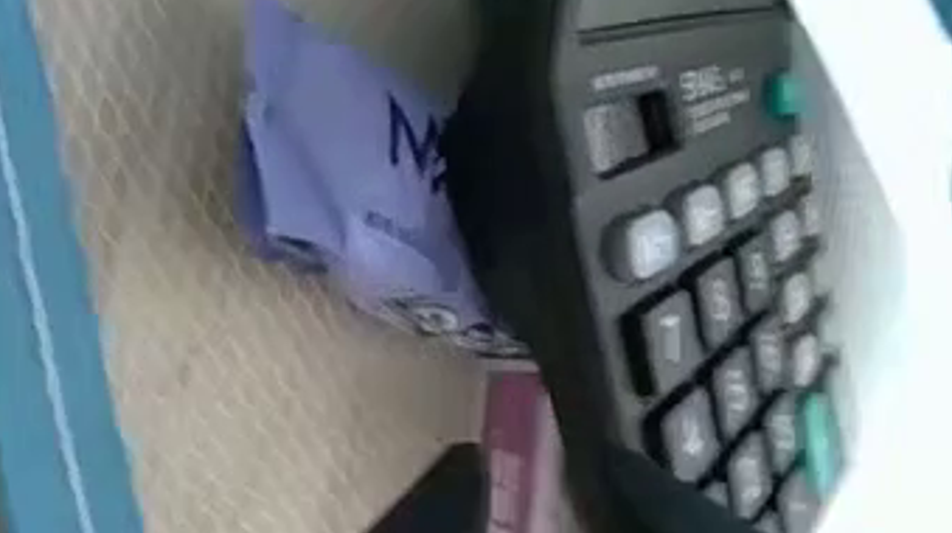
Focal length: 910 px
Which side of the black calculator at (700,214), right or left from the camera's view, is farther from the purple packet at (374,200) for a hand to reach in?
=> right
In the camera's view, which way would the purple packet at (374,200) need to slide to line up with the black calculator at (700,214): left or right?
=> right
